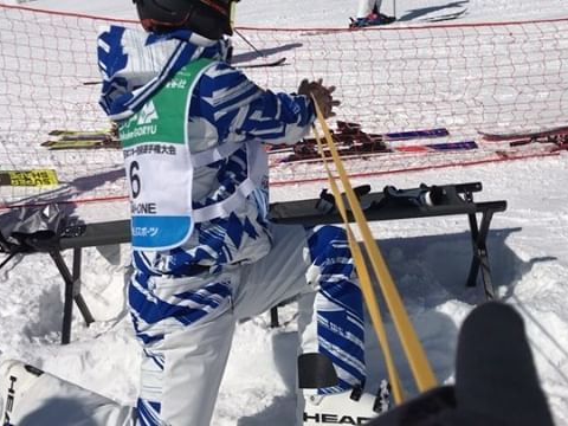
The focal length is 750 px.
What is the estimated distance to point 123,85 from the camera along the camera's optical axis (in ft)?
8.26

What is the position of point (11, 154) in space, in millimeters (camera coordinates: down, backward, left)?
(-544, -6893, 2531)

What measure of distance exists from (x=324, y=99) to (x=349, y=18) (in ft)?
33.9

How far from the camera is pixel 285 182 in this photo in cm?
566

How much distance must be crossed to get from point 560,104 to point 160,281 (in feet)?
17.8

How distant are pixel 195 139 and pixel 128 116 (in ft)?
0.90

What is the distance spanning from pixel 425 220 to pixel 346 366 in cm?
207

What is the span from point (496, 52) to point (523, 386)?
8573 mm

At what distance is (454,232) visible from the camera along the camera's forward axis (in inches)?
173

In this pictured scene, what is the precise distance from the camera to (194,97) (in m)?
2.36

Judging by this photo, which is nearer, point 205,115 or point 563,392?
point 205,115

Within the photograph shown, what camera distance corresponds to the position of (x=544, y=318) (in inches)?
130

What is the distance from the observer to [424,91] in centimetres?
776

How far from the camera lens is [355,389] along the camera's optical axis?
264 cm

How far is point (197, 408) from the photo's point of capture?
2.45m

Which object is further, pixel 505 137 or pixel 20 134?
pixel 20 134

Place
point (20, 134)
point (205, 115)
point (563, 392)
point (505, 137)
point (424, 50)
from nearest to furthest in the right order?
point (205, 115) → point (563, 392) → point (505, 137) → point (20, 134) → point (424, 50)

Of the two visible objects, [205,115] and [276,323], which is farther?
[276,323]

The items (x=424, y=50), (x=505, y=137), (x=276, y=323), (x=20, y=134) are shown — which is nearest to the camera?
(x=276, y=323)

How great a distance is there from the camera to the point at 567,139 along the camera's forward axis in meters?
5.71

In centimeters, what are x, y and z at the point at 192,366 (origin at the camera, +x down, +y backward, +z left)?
(50, -244, 30)

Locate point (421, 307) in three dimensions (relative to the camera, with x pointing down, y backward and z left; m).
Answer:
(0.45, -3.60, -0.65)

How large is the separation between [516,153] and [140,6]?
3898 millimetres
